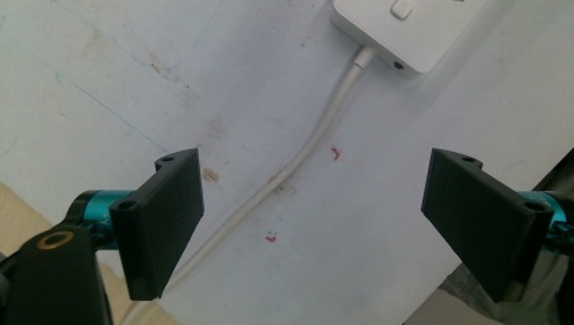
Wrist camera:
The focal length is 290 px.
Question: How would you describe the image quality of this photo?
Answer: Slightly soft and grainy

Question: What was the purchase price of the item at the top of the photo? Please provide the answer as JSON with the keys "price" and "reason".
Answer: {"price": null, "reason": "The purchase price cannot be determined from the photo."}

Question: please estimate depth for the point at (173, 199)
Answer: 8.6 centimetres

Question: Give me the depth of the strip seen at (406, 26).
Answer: 20.3 centimetres

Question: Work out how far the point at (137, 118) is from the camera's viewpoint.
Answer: 26.3 centimetres

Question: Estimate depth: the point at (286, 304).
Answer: 27.4 centimetres

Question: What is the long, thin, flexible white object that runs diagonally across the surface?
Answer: A white cable

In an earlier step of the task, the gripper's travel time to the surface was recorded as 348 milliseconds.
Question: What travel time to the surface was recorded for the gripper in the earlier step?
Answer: 348 milliseconds

